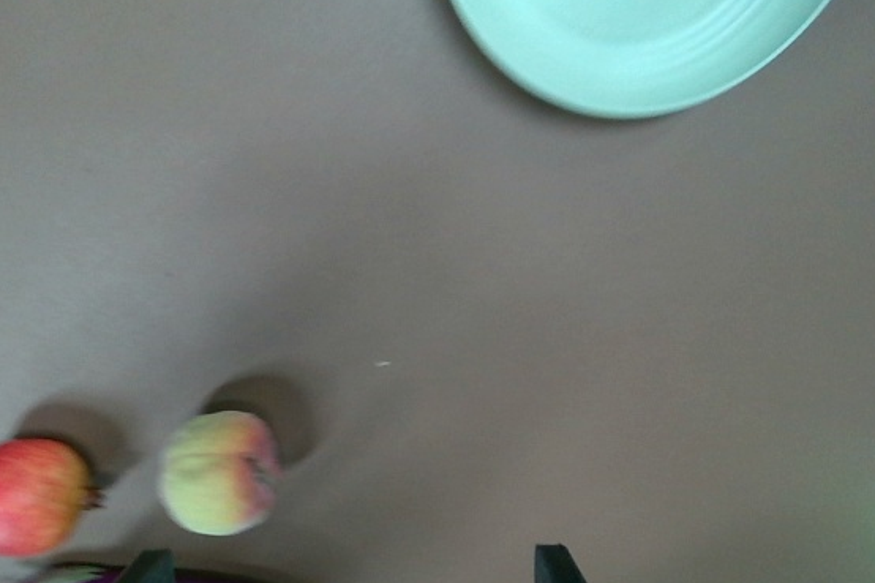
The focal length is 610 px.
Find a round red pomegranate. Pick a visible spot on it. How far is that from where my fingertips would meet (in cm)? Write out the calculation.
Where the fingertips would meet: pixel (355, 556), depth ≈ 16.4 cm
Round red pomegranate: pixel (21, 496), depth ≈ 37.1 cm
Forward = object depth − fingertip depth = 37.1 − 16.4 = 20.7 cm
Right of the fingertips ≈ -21.8 cm
Down from the fingertips ≈ 4.0 cm
Distance = √(forward² + right² + down²) = √(20.7² + (-21.8)² + 4.0²) = 30.3 cm
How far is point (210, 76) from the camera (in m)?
0.34
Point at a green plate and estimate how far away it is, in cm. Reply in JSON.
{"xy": [615, 35], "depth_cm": 33.2}
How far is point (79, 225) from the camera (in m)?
0.37
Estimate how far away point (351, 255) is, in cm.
38.2
